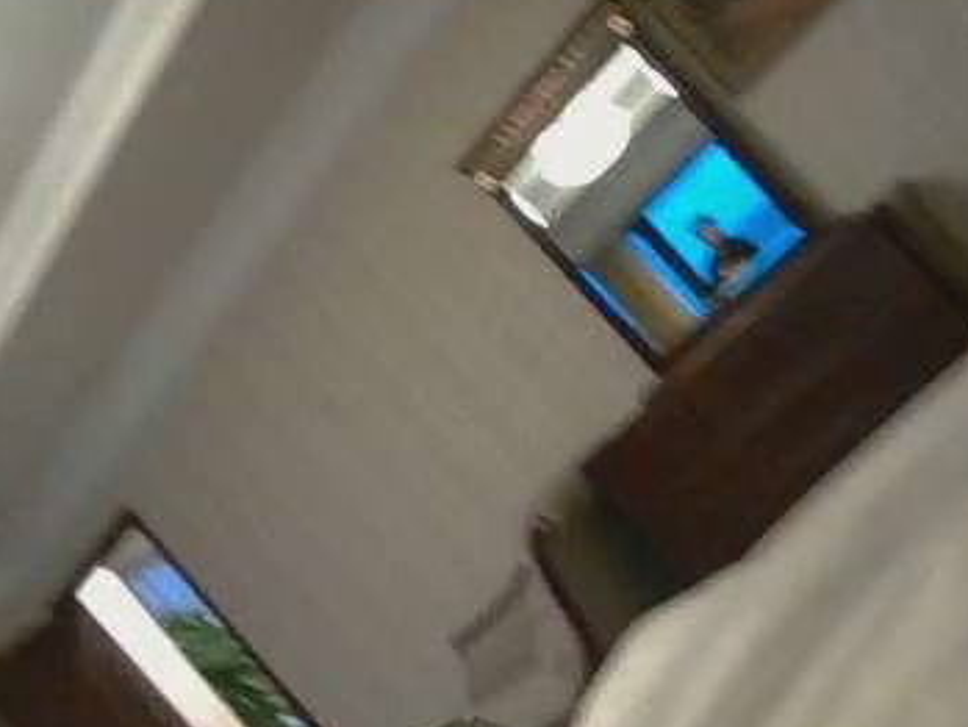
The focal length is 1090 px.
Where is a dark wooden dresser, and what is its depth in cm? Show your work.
Location: (802, 367)
Edge pixels: (629, 526), (928, 252)
Apparent size = √((928 − 629)² + (526 − 252)²) = 406 px
True size ≈ 111.9 cm
Distance = focal length × true size / apparent size = 1090 × 111.9 / 406 = 300.4 cm
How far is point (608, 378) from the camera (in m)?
3.67
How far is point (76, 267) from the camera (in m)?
3.58
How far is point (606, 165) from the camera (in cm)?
340.2
